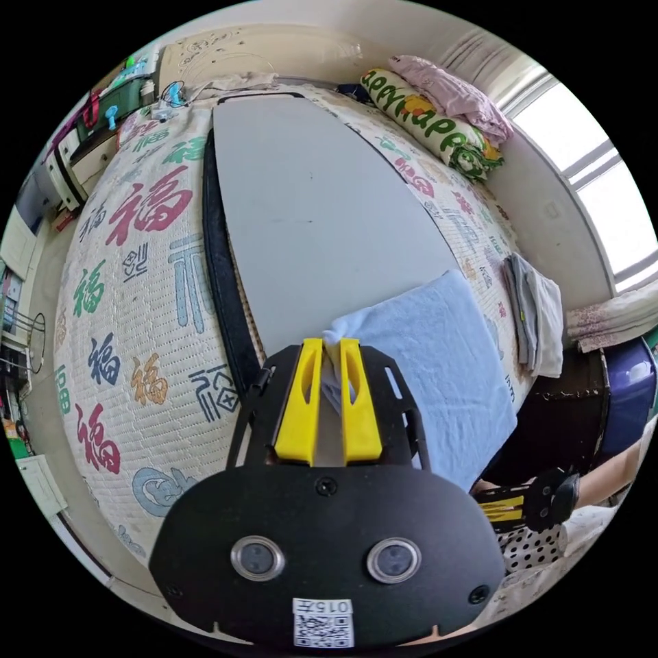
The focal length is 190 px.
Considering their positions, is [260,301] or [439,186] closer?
[260,301]

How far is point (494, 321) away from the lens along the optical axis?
0.525m

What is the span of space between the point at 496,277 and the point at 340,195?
2.319 ft

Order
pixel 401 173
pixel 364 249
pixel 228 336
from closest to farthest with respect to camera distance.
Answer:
pixel 228 336, pixel 364 249, pixel 401 173

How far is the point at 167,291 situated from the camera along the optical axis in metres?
0.260

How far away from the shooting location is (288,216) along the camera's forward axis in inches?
13.51

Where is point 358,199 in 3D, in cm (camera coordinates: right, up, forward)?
(6.3, 34.5, 41.0)

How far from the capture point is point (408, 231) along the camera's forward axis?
0.432 metres

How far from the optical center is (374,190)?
43.7cm

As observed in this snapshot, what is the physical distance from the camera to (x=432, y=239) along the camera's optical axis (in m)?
0.460

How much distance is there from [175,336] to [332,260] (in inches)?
12.31

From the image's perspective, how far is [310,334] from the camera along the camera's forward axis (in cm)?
30.9

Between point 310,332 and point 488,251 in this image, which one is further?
point 488,251

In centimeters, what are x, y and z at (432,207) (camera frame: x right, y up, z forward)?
(36.0, 46.5, 54.7)

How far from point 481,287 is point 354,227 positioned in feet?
1.622

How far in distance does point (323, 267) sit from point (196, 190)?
1.284 ft

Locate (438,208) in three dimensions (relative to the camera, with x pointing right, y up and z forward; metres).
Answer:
(0.395, 0.481, 0.563)

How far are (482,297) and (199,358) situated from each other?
30.44 inches

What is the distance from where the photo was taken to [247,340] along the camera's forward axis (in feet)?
0.930

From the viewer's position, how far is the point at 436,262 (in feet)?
1.440

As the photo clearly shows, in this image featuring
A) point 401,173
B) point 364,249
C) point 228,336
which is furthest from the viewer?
point 401,173

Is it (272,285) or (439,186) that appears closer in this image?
(272,285)

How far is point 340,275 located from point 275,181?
0.973 ft
